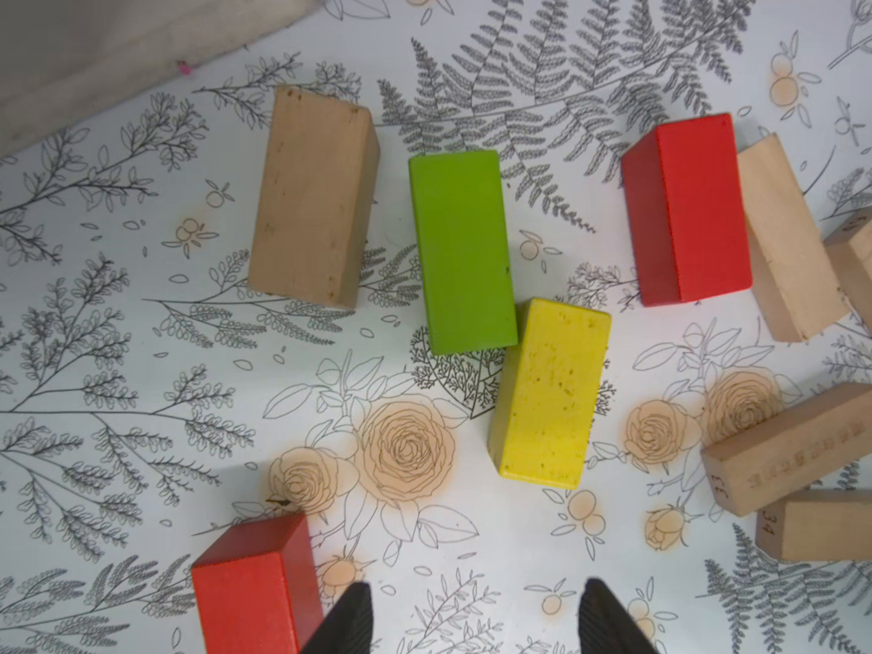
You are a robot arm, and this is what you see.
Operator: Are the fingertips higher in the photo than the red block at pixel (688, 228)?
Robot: No.
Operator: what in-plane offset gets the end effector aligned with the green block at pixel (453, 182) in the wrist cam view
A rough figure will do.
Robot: Left by 0.01 m; up by 0.08 m.
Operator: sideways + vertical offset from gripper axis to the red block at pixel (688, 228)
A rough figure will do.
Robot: Right by 0.08 m; up by 0.06 m.
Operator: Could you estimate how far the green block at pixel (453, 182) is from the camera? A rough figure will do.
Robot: 0.14 m.
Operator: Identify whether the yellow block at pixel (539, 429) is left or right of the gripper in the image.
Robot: Right.
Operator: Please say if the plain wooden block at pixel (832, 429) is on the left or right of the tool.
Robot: Right.
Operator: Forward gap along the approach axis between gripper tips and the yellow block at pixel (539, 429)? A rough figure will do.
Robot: 0.06 m.
